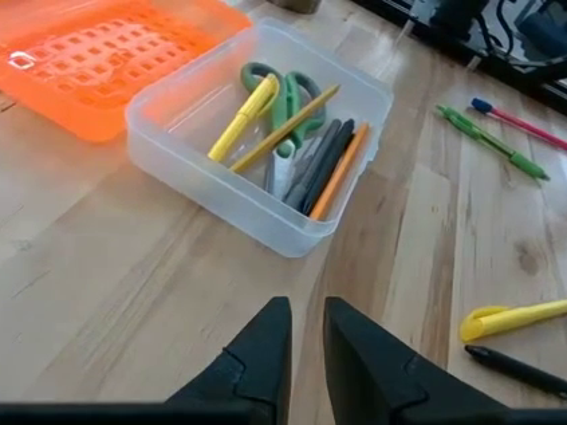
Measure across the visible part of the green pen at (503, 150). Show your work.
True span ≈ 14.0 cm
Edge pixels: (437, 107), (548, 180)
Apparent span = √((548 − 437)² + (180 − 107)²) = 133 px
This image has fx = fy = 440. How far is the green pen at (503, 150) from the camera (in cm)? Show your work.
Distance from the camera = focal length × true span ÷ apparent span = 440 × 14.0 ÷ 133 = 46.3 cm
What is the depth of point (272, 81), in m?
0.335
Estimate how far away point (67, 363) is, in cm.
17.6
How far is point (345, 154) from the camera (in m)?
0.328
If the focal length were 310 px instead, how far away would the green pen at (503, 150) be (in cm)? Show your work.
Distance from the camera = focal length × true span ÷ apparent span = 310 × 14.0 ÷ 133 = 32.6 cm
